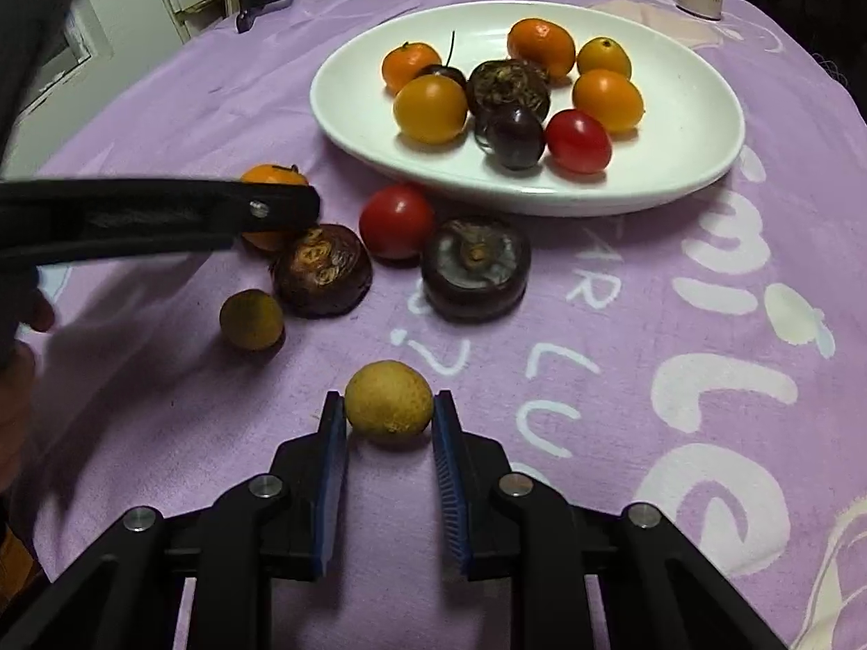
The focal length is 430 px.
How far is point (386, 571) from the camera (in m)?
0.107
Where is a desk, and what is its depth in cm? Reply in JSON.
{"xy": [710, 295], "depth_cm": 13.9}
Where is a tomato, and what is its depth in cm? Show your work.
Location: (395, 220)
Opposite edges: (376, 258), (415, 186)
Apparent size = sqrt((415 - 376)^2 + (258 - 186)^2) = 82 px
Physical size ≈ 3.2 cm
Depth = focal length * physical size / apparent size = 430 * 3.2 / 82 = 16.8 cm
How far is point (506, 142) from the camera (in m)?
0.174
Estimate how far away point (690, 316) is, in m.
0.137
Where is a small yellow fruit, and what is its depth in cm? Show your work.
Location: (388, 399)
Opposite edges: (371, 440), (406, 365)
Apparent size = sqrt((406 - 371)^2 + (440 - 365)^2) = 83 px
Physical size ≈ 2.3 cm
Depth = focal length * physical size / apparent size = 430 * 2.3 / 83 = 11.9 cm
